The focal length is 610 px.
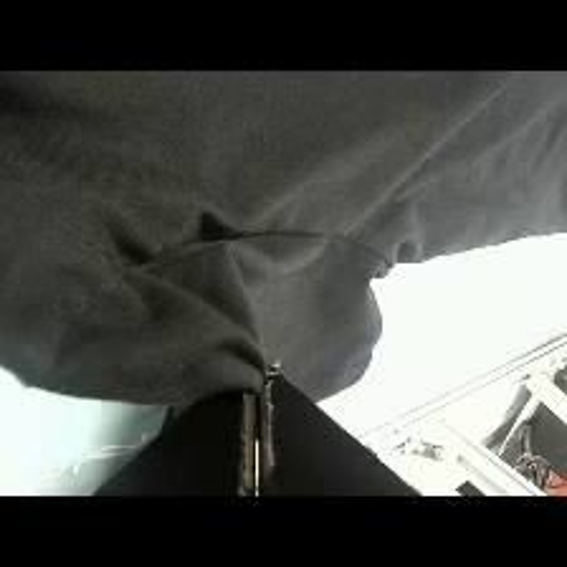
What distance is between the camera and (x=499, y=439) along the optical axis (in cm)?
64.1

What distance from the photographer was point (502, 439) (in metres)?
0.643
